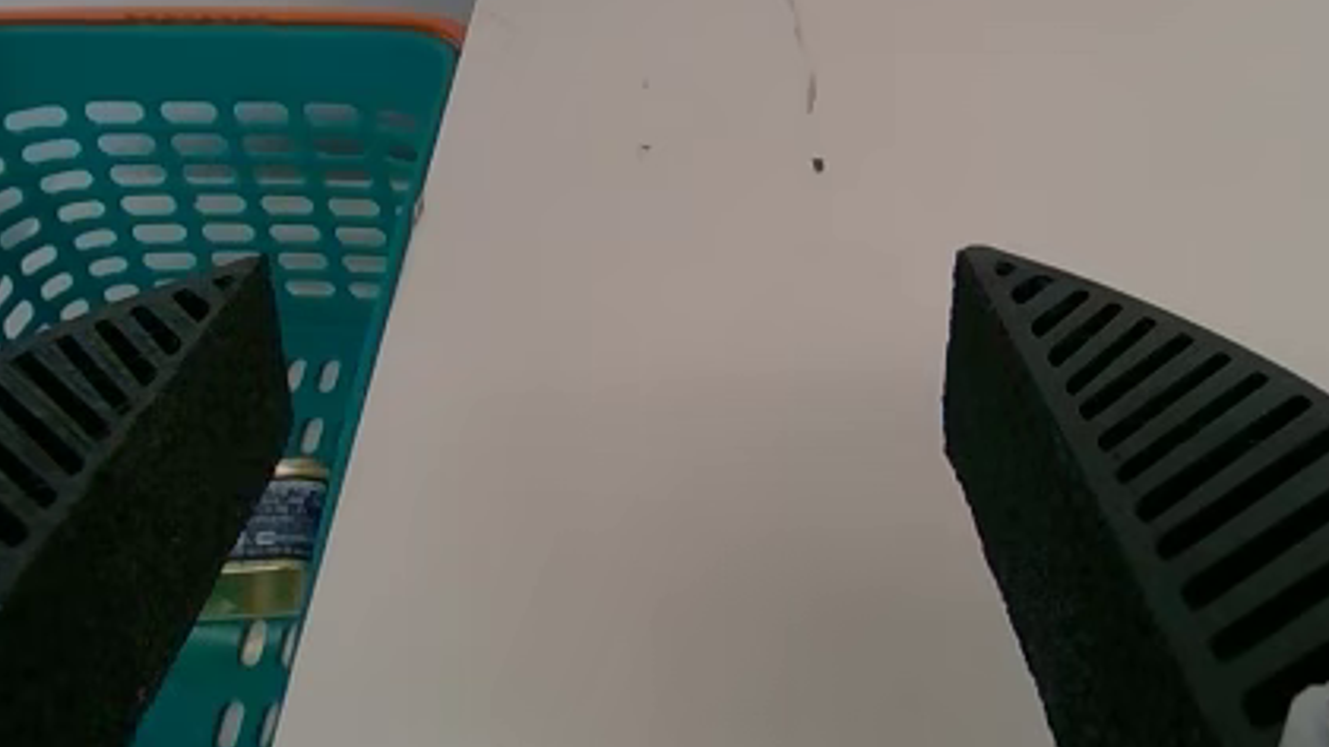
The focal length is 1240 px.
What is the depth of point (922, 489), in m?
0.328
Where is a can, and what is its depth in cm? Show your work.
Location: (267, 568)
Edge pixels: (249, 615), (321, 464)
Size in pixels = √((321 − 249)² + (615 − 464)²) = 167 px
Real size ≈ 7.1 cm
Distance from the camera = focal length × real size / size in pixels = 1240 × 7.1 / 167 = 52.7 cm
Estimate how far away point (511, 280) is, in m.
0.376
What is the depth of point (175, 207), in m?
0.608
